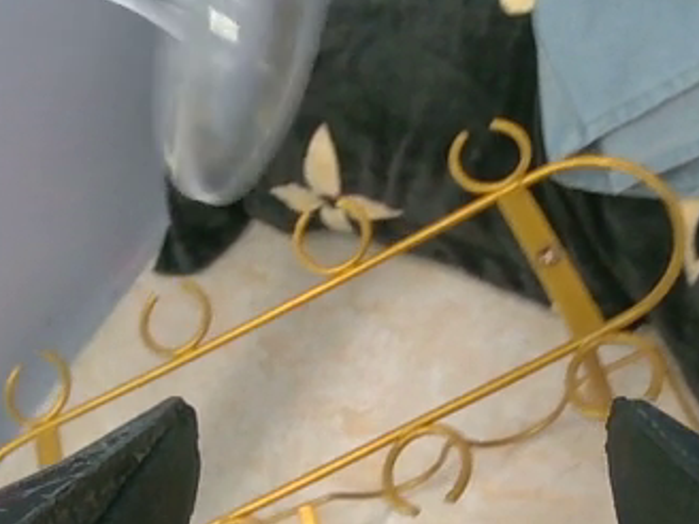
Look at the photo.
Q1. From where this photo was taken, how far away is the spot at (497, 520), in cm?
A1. 60.7 centimetres or so.

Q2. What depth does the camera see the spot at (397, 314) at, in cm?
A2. 74.3 centimetres or so.

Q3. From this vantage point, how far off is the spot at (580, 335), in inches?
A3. I'd estimate 11.9 inches.

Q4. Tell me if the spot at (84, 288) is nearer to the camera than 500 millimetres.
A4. No

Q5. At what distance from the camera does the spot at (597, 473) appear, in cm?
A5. Approximately 59.5 centimetres.

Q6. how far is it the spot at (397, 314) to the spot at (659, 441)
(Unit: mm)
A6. My estimate is 629 millimetres.

